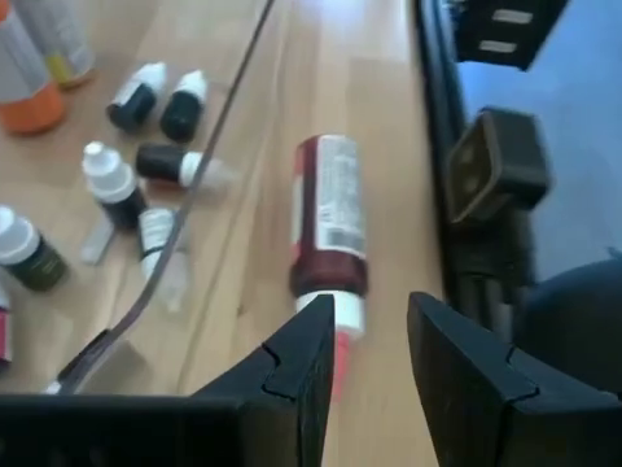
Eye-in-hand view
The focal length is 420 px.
Who is nearer to the camera, the spot at (218,77) or the spot at (77,378)?
Options: the spot at (218,77) | the spot at (77,378)
Answer:
the spot at (77,378)
Give me the range from the camera to the spot at (267,308).
Options: 19.6 cm | 30.9 cm | 48.8 cm
Answer:
19.6 cm
Is it the case that the spot at (267,263) lies farther from the camera than the spot at (491,376)?
Options: No | Yes
Answer:
Yes
The spot at (264,407) is how far from the camera?
Options: 0.6 cm | 1.2 cm | 4.5 cm | 2.3 cm
Answer:
4.5 cm
